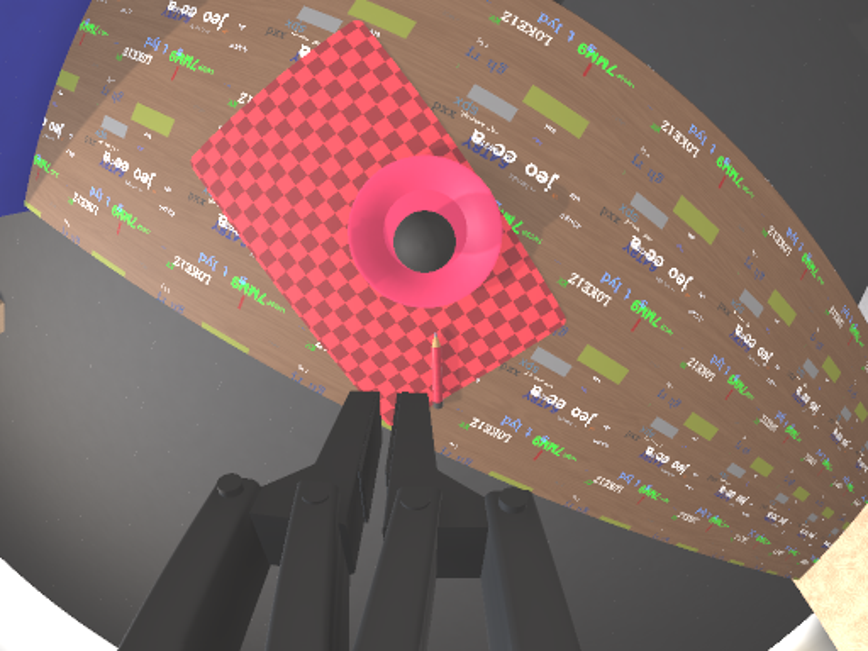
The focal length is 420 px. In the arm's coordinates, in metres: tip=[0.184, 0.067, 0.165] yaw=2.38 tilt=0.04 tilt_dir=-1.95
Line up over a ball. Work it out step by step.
Ball: at (424, 241)
Spot straight below the gripper: (426, 247)
Gap right in the picture ≈ -0.001 m
Gap up in the picture ≈ 0.005 m
Picture right, in the arm's axes = (cos(yaw), sin(yaw)) = (cos(2.38), sin(2.38)) = (-0.724, 0.690)
Picture up, in the arm's axes = (-sin(yaw), cos(yaw)) = (-0.690, -0.724)
Move = gap right × picture right + gap up × picture up = -0.001 × (-0.724, 0.690) + 0.005 × (-0.690, -0.724) = (-0.003, -0.004) m
Goal = tip + move = (0.184, 0.067) + (-0.003, -0.004) = (0.181, 0.063) m
Distance to move = √((-0.003)² + (-0.004)²) = 0.005 m
Lined up before the move (within 0.02 m)? 0.005 < 0.02, so yes
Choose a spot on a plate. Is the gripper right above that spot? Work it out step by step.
Plate: at (434, 194)
Spot straight below the gripper: (426, 247)
Gap right in the picture ≈ 0.007 m
Gap up in the picture ≈ 0.044 m
Picture right, in the arm's axes = (cos(yaw), sin(yaw)) = (cos(2.38), sin(2.38)) = (-0.724, 0.690)
Picture up, in the arm's axes = (-sin(yaw), cos(yaw)) = (-0.690, -0.724)
Move = gap right × picture right + gap up × picture up = 0.007 × (-0.724, 0.690) + 0.044 × (-0.690, -0.724) = (-0.035, -0.027) m
Goal = tip + move = (0.184, 0.067) + (-0.035, -0.027) = (0.149, 0.040) m
Distance to move = √((-0.035)² + (-0.027)²) = 0.044 m
Lined up (within 0.02 m)? 0.044 ≥ 0.02, so no
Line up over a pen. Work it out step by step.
Pen: at (436, 372)
Spot straight below the gripper: (426, 247)
Gap right in the picture ≈ 0.009 m
Gap up in the picture ≈ -0.139 m
Picture right, in the arm's axes = (cos(yaw), sin(yaw)) = (cos(2.38), sin(2.38)) = (-0.724, 0.690)
Picture up, in the arm's axes = (-sin(yaw), cos(yaw)) = (-0.690, -0.724)
Move = gap right × picture right + gap up × picture up = 0.009 × (-0.724, 0.690) + (-0.139) × (-0.690, -0.724) = (0.089, 0.107) m
Goal = tip + move = (0.184, 0.067) + (0.089, 0.107) = (0.273, 0.174) m
Distance to move = √(0.089² + 0.107²) = 0.139 m
Lined up before the move (within 0.02 m)? 0.139 ≥ 0.02, so no
